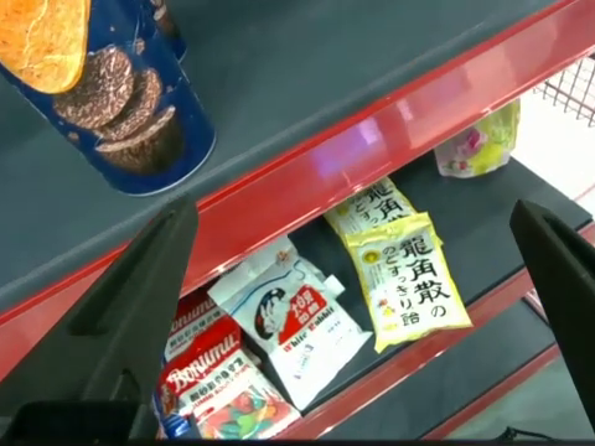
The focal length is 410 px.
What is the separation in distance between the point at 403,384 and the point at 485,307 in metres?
0.391

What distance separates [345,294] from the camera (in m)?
0.602

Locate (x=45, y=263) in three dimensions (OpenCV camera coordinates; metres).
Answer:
(-0.126, 0.020, 0.214)

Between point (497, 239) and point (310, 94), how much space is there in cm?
48.4

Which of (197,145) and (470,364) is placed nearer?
(197,145)

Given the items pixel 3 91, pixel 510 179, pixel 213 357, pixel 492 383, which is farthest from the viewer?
pixel 492 383

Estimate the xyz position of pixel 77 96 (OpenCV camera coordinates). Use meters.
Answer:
(-0.091, -0.053, 0.178)

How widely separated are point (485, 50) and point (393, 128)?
0.229ft

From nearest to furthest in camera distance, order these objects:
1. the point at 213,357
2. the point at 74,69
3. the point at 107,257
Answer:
the point at 74,69 < the point at 107,257 < the point at 213,357

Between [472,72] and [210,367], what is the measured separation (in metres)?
0.485

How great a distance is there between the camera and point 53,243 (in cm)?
22.2

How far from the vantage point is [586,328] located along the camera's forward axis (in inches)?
3.47

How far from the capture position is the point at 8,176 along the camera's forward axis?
277 millimetres

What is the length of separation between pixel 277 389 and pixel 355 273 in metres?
0.200

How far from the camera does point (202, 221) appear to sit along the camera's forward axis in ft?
0.705

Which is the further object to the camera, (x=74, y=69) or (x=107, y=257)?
(x=107, y=257)

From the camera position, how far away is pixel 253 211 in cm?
22.2

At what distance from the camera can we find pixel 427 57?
0.737 ft

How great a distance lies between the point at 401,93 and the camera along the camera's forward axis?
0.223 m

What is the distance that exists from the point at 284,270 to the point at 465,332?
274 mm

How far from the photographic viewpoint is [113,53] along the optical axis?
173mm

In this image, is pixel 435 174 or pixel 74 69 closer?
pixel 74 69

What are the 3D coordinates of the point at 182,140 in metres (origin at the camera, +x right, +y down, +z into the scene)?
(-0.057, -0.041, 0.211)
